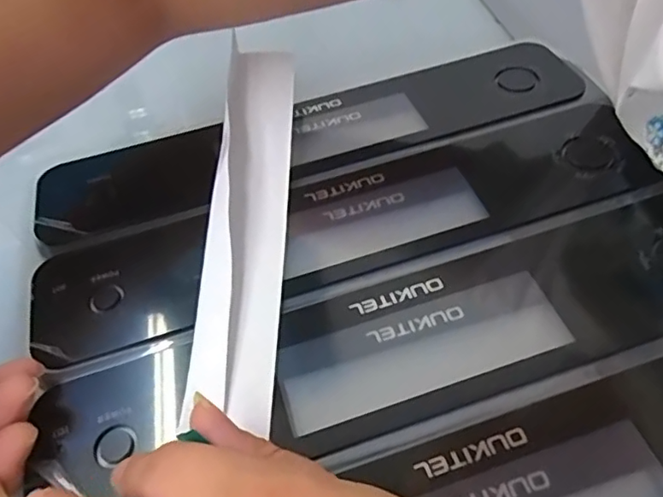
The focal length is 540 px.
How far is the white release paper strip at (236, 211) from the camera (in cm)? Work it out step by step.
Edges: (277, 50), (225, 413)
Actual span: about 18.0 cm
Span in the image = sqrt((277 - 225)^2 + (413 - 50)^2) = 367 px
Distance = focal length * actual span / span in the image = 540 * 18.0 / 367 = 26.5 cm
